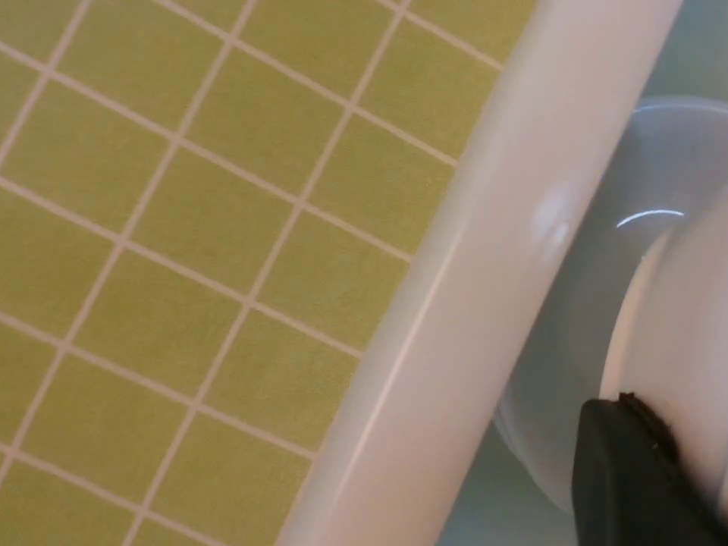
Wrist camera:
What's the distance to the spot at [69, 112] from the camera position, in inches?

Looks like 9.5 inches.

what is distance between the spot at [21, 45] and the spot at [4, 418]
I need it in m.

Somewhere around 0.127 metres.

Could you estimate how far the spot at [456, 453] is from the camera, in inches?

It's roughly 4.3 inches from the lens.

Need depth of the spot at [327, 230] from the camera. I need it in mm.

Its depth is about 248 millimetres.

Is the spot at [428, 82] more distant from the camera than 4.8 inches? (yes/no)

Yes

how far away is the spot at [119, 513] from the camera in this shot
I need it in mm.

Maybe 240 millimetres.

